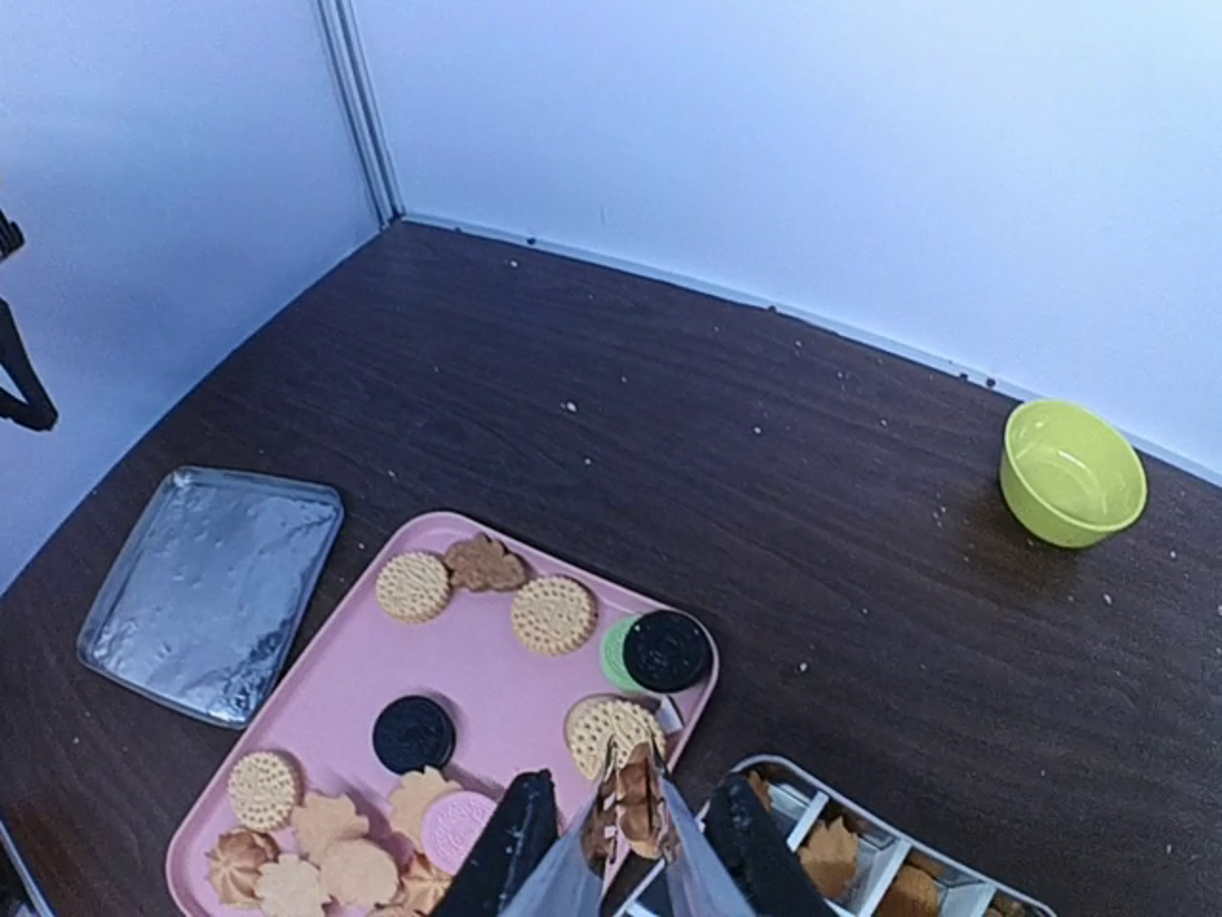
Input: If this photo were printed as a transparency, would the white divided plastic box at column 804, row 801 appear on the left or right when viewed face-down?
Output: left
Input: If someone wrote a plus sign in front of their answer for the length of the square foil tray at column 201, row 602 minus the length of the tan cookie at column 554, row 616, did they err?
Output: no
Input: Cutting the print down the middle and keeping only the left piece, would you still have most of the square foil tray at column 201, row 602?
Output: yes
Input: If you need the longer item, which of the tan cookie or the square foil tray at column 201, row 602 should you not choose?
Output: the tan cookie
